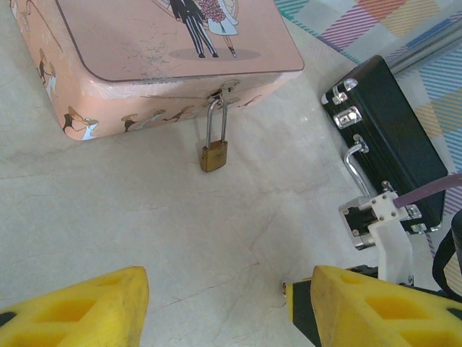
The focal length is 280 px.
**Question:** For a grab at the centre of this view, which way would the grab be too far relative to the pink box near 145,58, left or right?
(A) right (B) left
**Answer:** A

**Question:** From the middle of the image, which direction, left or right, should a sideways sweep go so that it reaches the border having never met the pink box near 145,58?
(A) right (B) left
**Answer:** A

